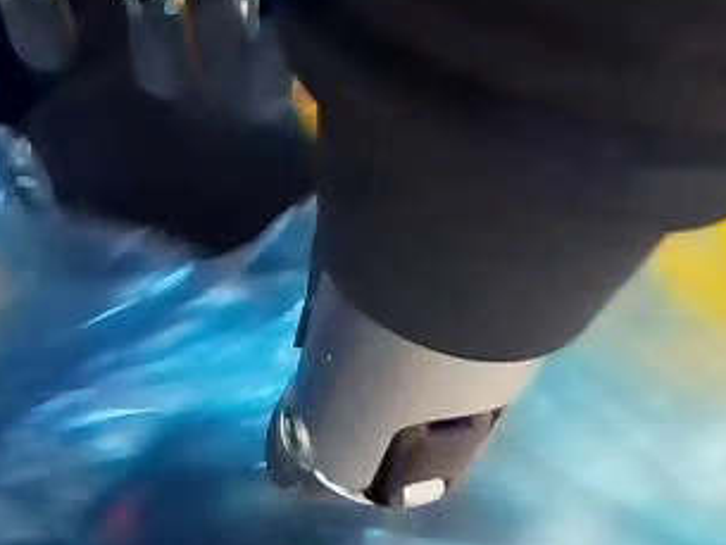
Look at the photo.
point x=460, y=198 camera distance ... 0.08 m
viewer distance to point x=603, y=208 ... 0.07 m
point x=332, y=58 depth (from camera) ... 0.07 m
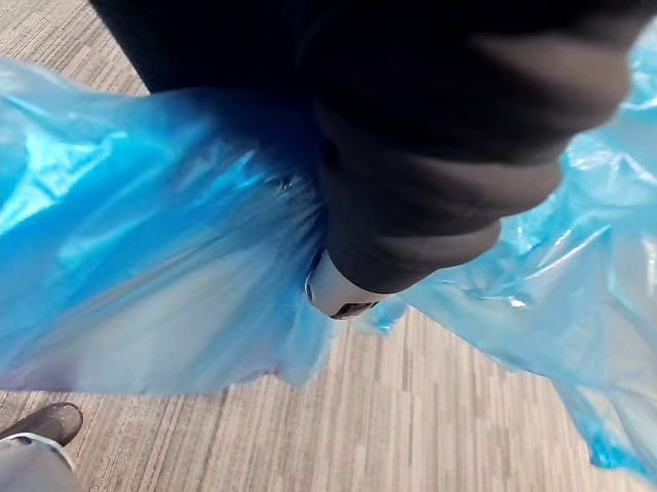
point x=109, y=420 camera distance ... 0.52 m
viewer distance to point x=429, y=408 ... 1.03 m
point x=424, y=411 depth (from camera) ... 1.01 m
